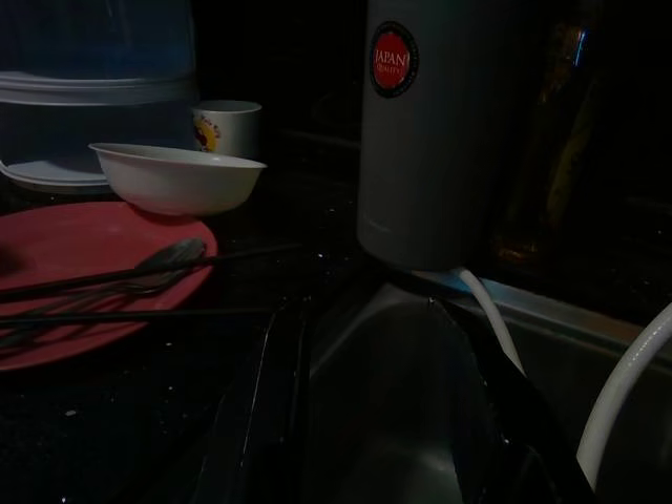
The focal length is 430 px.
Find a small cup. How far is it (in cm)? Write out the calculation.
Location: (226, 126)
Edge pixels: (193, 125), (258, 130)
Size in the image = sqrt((258 - 193)^2 + (130 - 125)^2) = 65 px
True size ≈ 7.5 cm
Depth = focal length * true size / size in the image = 430 * 7.5 / 65 = 49.6 cm
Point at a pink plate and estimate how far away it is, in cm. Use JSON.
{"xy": [89, 244], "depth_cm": 36.1}
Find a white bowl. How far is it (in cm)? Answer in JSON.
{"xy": [176, 179], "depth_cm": 34.4}
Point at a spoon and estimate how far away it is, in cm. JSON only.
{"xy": [159, 257], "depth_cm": 33.1}
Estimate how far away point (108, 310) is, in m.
0.280
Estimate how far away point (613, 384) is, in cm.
20.8
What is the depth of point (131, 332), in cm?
24.7
